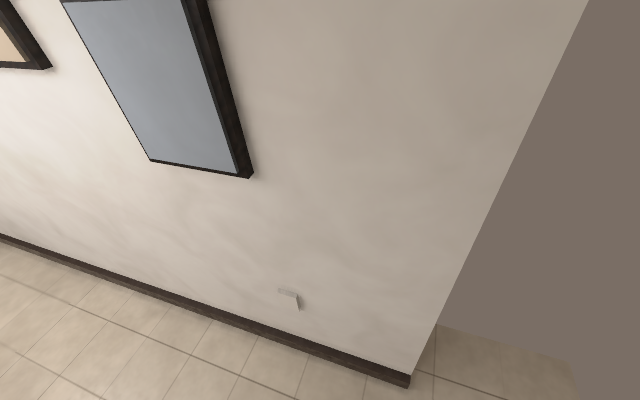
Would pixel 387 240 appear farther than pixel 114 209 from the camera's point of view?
No

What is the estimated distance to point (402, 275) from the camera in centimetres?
112.2

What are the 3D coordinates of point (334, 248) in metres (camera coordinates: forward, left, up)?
(1.157, -0.060, -0.202)

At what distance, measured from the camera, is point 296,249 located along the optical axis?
4.130 feet

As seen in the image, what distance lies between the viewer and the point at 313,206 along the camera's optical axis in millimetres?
1031

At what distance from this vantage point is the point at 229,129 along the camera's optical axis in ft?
2.849

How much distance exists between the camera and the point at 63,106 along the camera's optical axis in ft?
3.761

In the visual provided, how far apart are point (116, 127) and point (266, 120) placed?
2.337 ft

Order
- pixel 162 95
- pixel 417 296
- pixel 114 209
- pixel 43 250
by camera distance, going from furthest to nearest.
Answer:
pixel 43 250, pixel 114 209, pixel 417 296, pixel 162 95

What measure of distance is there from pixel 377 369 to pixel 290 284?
34.80 inches

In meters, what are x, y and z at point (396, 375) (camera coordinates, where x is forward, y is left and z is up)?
(1.767, -0.487, -1.117)

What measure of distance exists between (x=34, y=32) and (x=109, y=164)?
0.556 meters

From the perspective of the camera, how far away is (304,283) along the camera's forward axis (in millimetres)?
1443

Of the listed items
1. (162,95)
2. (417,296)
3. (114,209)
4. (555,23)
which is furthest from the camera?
(114,209)

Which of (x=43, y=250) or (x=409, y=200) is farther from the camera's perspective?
(x=43, y=250)

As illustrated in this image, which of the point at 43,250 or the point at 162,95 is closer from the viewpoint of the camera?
the point at 162,95

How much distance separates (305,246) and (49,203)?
1.956m

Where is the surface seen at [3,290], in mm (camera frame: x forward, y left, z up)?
(2589, 2953, -844)

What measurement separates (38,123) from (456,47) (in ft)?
5.755

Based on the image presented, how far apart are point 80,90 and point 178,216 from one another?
65.1 cm

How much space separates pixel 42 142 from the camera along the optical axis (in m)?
1.401

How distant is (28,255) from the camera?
2.894 meters

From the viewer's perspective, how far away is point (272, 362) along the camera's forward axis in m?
1.980
